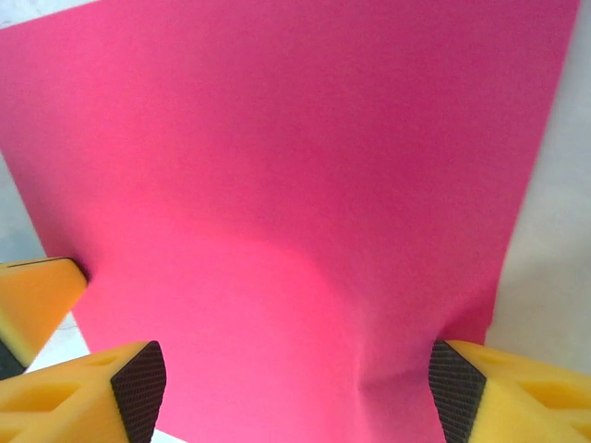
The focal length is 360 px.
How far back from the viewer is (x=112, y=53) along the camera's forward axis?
10.3cm

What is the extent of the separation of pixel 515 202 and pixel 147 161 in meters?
0.101

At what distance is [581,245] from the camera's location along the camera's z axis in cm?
7.4

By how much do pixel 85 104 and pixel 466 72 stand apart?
0.364ft

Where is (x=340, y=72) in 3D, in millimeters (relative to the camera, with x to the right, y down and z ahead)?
(11, -33, 79)

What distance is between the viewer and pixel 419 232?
85 mm

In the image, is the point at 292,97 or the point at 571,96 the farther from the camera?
the point at 292,97

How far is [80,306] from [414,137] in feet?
0.550

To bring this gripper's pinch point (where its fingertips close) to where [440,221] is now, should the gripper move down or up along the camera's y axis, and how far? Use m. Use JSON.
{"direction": "up", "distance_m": 0.035}

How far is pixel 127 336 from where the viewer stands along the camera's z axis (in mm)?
163

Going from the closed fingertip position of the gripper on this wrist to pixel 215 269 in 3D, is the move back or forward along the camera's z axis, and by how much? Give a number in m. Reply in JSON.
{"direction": "forward", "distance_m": 0.029}

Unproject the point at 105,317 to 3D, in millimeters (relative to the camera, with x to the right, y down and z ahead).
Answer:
(-85, 44, 165)

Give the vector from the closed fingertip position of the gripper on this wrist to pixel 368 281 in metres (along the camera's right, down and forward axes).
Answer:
(0.019, -0.019, 0.003)

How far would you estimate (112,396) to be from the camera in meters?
0.070

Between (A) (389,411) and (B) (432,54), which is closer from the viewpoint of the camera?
(B) (432,54)

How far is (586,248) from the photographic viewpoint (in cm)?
7.4

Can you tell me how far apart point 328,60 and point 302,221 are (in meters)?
0.041

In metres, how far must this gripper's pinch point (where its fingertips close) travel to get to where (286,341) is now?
0.027

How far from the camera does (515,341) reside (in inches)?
3.48

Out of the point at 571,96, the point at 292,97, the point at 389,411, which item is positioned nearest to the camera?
the point at 571,96

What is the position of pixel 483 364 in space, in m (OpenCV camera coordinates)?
(0.040, 0.029, 0.075)

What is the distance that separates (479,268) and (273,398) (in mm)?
92

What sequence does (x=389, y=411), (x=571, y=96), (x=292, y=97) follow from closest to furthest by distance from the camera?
(x=571, y=96)
(x=292, y=97)
(x=389, y=411)

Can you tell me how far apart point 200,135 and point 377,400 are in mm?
95

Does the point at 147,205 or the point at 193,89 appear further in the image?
the point at 147,205

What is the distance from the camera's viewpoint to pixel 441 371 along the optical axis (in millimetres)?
87

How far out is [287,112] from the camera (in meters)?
0.088
